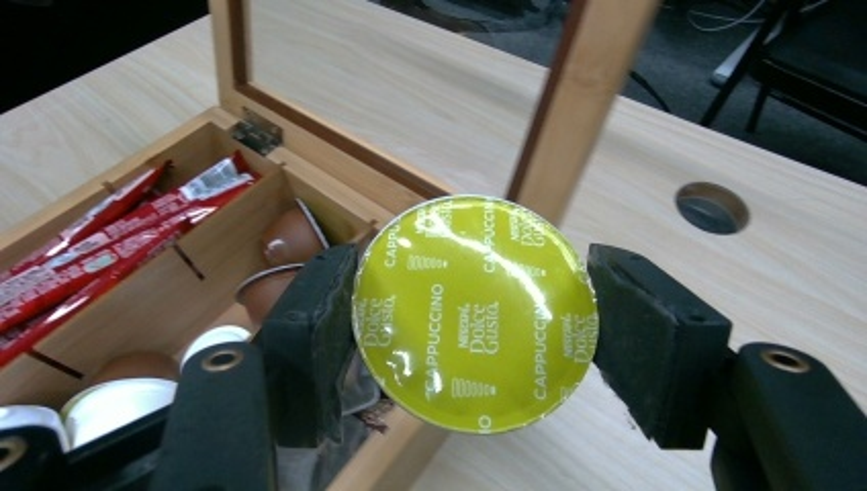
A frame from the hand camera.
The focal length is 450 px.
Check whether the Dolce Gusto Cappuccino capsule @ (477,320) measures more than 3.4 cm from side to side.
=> yes
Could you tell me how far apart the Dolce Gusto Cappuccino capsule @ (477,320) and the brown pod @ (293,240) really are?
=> 17.8 cm
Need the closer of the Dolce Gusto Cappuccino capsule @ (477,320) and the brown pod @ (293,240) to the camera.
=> the Dolce Gusto Cappuccino capsule
